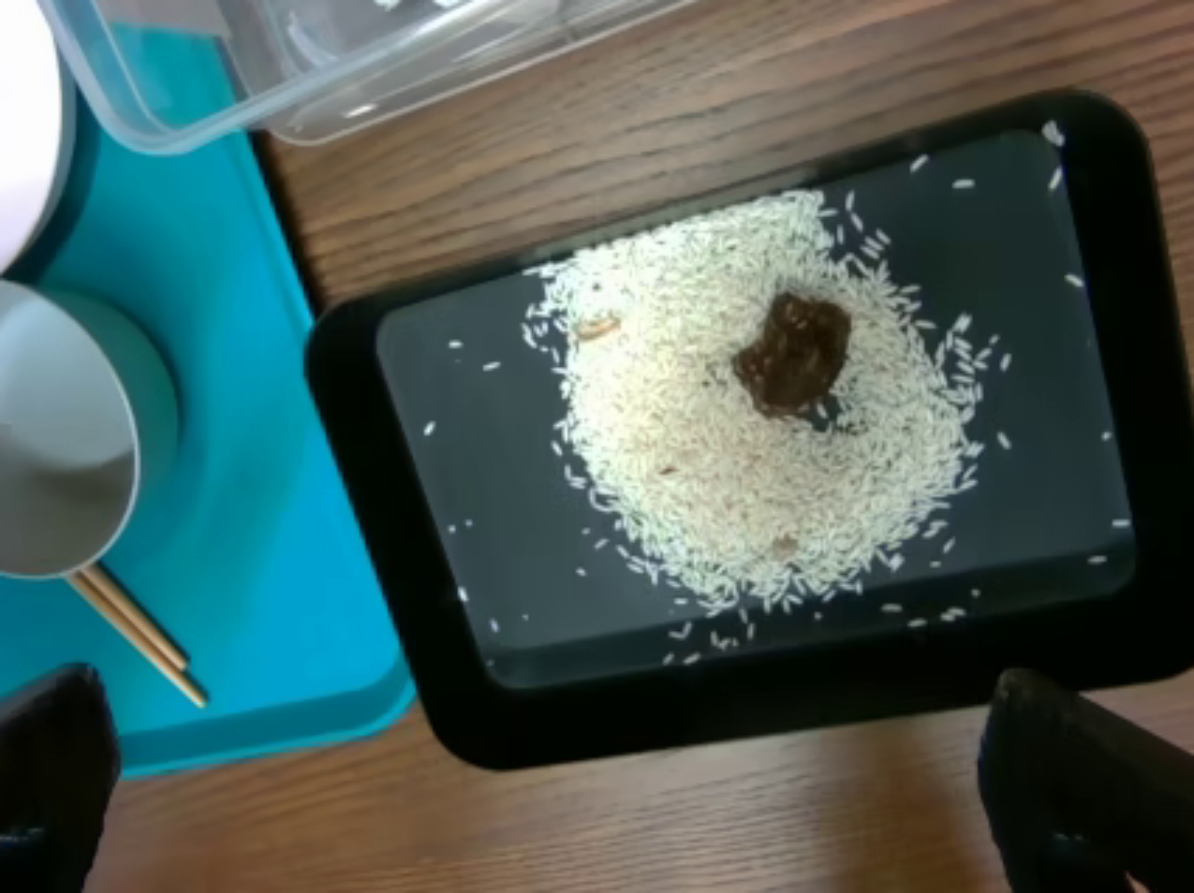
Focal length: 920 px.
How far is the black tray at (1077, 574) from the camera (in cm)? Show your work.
True size: about 27.7 cm
Opposite edges: (388, 595), (1180, 362)
Apparent size = sqrt((1180 - 388)^2 + (595 - 362)^2) = 826 px
Distance = focal length * true size / apparent size = 920 * 27.7 / 826 = 30.9 cm
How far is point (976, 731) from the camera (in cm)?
33.9
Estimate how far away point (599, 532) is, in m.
0.352
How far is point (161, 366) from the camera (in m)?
0.373
